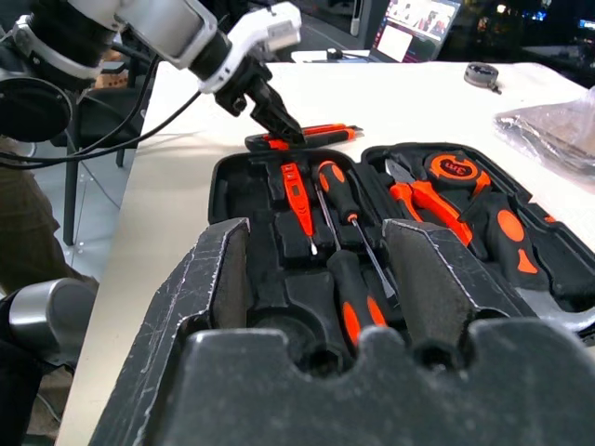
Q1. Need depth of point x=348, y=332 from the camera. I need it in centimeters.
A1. The camera is 22.8cm from point x=348, y=332.

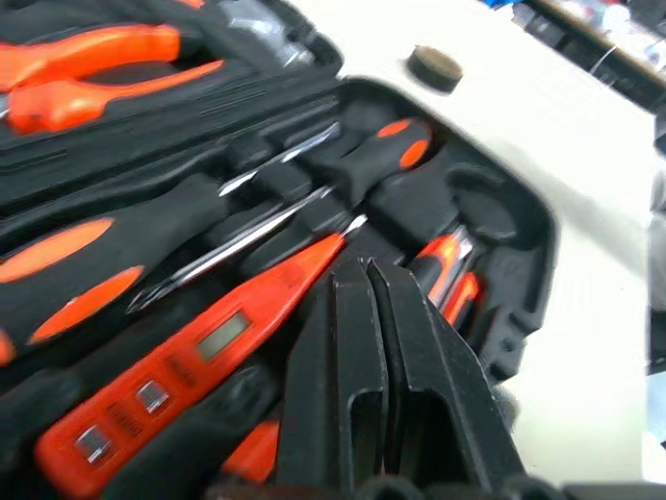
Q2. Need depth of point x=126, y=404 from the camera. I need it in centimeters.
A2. The camera is 9.2cm from point x=126, y=404.

